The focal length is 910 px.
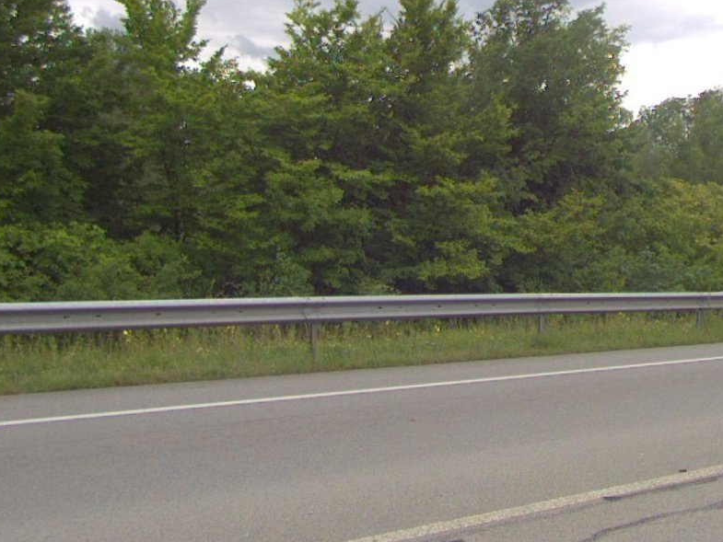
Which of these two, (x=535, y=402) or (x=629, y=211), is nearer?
(x=535, y=402)

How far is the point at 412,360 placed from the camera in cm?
1087

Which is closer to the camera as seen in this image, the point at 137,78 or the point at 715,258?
the point at 137,78

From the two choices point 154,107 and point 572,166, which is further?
point 572,166

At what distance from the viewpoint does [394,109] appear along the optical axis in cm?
2068

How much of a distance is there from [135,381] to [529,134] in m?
16.4

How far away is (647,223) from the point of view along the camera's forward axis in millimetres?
23404

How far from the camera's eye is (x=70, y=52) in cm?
1669

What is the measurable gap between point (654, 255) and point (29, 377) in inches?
625

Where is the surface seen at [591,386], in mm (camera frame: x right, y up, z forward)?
(2374, -1138, 9288)

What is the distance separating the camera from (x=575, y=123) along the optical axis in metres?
23.1

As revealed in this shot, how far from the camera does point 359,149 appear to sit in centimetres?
2259

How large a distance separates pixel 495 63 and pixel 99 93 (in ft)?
36.5

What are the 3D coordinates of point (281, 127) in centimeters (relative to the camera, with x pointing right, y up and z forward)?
(-172, 302, 1973)

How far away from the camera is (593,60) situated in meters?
24.6

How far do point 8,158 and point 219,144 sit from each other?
4.90m

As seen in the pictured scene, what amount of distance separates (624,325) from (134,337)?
8711 mm

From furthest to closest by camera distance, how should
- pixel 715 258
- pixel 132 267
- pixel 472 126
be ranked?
pixel 715 258
pixel 472 126
pixel 132 267

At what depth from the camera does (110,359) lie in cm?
1081

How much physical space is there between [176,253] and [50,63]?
579cm

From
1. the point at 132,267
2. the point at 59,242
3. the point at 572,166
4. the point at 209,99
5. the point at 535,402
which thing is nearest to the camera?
the point at 535,402

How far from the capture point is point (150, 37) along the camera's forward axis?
17477 mm

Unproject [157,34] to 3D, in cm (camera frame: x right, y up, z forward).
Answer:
(-386, 431, 1719)
